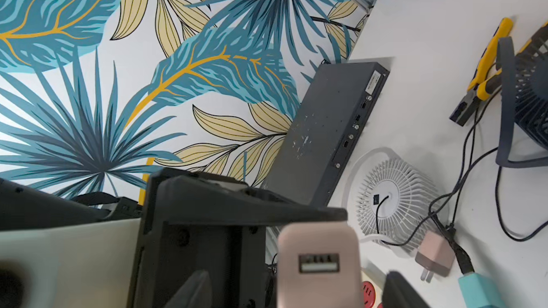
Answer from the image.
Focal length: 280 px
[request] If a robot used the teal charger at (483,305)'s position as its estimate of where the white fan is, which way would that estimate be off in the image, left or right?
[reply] right
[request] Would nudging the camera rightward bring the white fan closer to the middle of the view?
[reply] yes
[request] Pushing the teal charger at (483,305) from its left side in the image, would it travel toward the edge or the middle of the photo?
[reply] the edge
